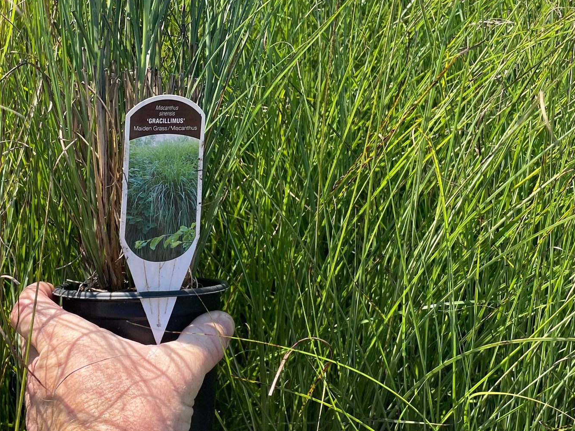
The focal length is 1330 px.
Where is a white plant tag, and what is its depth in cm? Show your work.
Position in the image: (161, 199)
Edge pixels: (156, 342), (165, 95)
Apparent span = √((165 - 156)² + (342 - 95)²) = 247 px
Actual span ≈ 17.2 cm
Depth = focal length × actual span / apparent span = 1330 × 17.2 / 247 = 92.6 cm
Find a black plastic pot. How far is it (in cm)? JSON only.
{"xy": [139, 329], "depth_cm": 92.3}
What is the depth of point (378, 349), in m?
0.95
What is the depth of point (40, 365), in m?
0.90
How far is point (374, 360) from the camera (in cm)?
94.2
